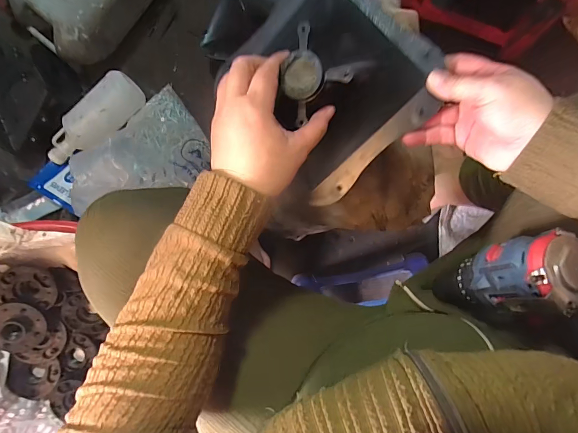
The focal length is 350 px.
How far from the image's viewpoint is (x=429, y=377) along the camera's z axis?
198 mm

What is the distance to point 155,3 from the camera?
75.4 cm

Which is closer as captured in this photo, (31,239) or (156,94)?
(31,239)

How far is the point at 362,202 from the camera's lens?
486 mm

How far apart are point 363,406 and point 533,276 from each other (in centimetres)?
16.5

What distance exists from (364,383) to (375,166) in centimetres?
31.1

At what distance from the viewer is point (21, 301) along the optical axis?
2.109 feet

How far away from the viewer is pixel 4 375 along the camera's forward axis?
2.175 feet

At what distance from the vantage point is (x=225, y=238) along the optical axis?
0.262 m

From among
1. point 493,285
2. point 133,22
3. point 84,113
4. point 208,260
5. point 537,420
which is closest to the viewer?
point 537,420

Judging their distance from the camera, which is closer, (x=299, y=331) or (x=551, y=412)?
(x=551, y=412)

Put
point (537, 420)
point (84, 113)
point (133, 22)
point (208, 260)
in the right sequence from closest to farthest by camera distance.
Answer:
point (537, 420) < point (208, 260) < point (84, 113) < point (133, 22)

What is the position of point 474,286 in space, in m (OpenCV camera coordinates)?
(0.170, 0.064, 0.323)

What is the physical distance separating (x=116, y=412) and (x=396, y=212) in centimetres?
38.8

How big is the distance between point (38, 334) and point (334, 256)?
590mm

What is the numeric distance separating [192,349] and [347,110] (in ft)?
0.774

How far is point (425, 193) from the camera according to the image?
0.477 m

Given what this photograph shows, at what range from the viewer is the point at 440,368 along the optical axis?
0.683 feet

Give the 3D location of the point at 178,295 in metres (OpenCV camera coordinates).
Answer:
(-0.081, 0.058, 0.259)

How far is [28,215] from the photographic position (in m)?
0.731

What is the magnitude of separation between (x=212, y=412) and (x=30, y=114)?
706 mm

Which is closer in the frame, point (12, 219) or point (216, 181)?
point (216, 181)

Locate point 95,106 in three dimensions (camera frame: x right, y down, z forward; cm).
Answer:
(-37.9, -21.5, 68.8)
